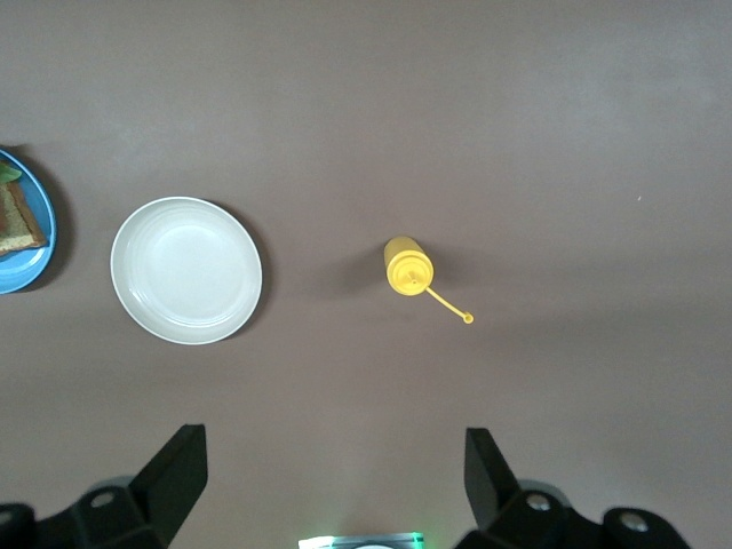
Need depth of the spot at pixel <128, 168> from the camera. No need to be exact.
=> Close to 57cm.
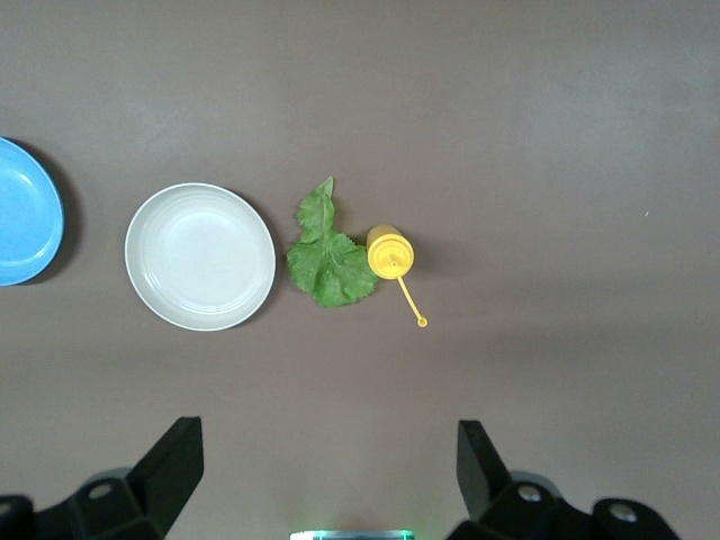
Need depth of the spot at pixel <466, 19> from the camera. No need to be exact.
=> Close to 53cm.
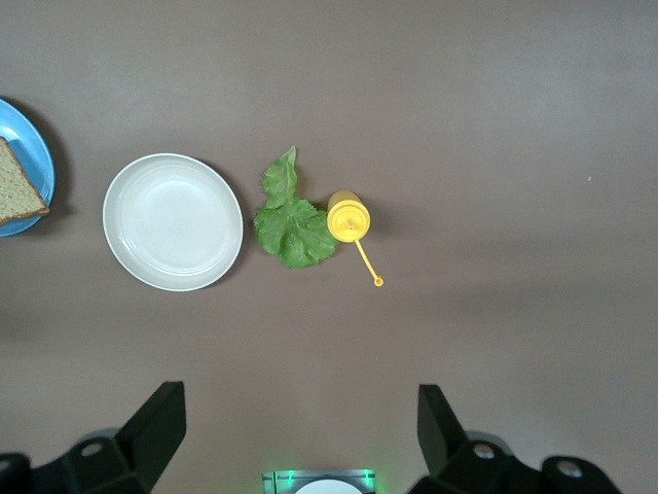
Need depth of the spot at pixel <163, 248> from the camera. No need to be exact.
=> Close to 59cm.
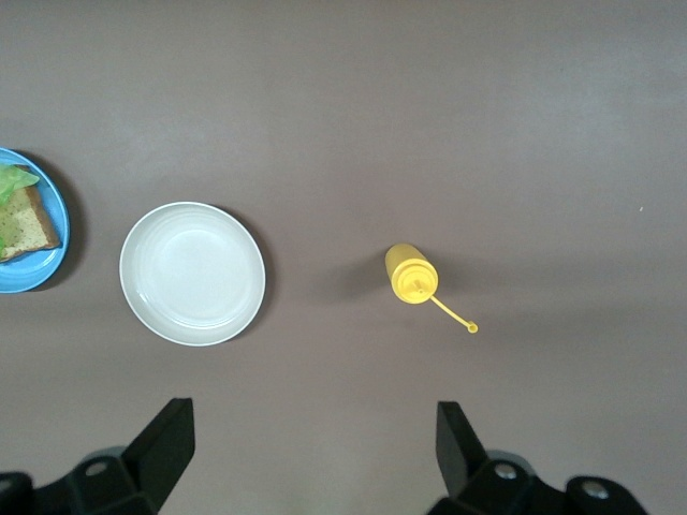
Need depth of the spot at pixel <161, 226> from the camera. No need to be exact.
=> Close to 56cm.
